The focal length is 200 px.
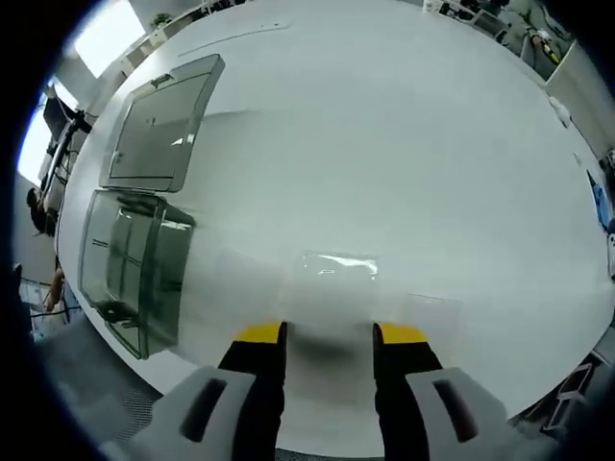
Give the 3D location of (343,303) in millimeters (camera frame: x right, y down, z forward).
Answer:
(13, 45, 126)

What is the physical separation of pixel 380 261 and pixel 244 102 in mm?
204

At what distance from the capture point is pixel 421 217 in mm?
136

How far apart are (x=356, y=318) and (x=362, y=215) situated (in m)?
0.070

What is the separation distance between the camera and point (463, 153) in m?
0.147

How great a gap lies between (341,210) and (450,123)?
155 mm

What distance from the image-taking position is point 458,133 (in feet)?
0.502

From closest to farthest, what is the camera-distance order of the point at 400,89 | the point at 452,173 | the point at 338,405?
the point at 338,405, the point at 452,173, the point at 400,89

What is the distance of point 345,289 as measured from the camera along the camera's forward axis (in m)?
0.128

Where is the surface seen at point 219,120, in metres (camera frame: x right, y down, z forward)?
(-0.108, -0.119, 0.166)

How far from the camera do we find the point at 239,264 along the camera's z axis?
13.4 cm

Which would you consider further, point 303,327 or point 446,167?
point 446,167

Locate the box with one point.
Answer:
(135, 264)

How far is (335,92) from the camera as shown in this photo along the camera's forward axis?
0.167m

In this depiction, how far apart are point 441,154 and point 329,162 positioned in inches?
4.01

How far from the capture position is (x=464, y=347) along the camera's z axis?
4.42 inches

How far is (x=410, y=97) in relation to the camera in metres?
0.164

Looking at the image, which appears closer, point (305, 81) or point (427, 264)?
point (427, 264)

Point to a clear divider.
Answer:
(336, 283)
